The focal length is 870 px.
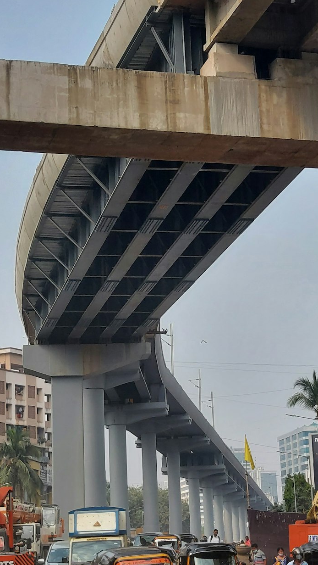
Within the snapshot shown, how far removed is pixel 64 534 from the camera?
4325 centimetres

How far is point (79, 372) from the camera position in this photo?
147ft

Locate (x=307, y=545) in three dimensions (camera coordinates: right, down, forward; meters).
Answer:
(3.71, 6.58, 21.51)

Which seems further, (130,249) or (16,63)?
(130,249)

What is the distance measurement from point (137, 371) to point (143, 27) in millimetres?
32706

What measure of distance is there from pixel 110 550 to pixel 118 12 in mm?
12109

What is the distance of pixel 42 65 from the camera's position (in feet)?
45.8

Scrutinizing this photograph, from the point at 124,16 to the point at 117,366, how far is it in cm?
2729

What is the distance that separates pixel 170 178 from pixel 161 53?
5.42 metres

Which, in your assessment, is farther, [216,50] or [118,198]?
[118,198]

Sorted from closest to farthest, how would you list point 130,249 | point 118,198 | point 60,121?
point 60,121, point 118,198, point 130,249

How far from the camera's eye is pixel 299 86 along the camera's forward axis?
50.7 ft

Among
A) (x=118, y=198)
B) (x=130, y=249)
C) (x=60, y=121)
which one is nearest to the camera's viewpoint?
(x=60, y=121)

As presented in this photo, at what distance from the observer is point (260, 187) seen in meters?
26.3

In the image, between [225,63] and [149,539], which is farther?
[149,539]

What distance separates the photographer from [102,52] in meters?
21.6

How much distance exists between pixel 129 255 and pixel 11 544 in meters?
11.5

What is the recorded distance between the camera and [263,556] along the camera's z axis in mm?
25512

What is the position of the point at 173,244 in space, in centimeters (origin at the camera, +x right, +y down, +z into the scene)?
(50, -130, 3015)

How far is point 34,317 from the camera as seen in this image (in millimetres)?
45065

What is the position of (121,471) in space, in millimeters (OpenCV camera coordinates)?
(-2944, 14885, 67810)

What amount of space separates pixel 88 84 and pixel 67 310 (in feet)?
85.2

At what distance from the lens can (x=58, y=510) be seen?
43392 mm
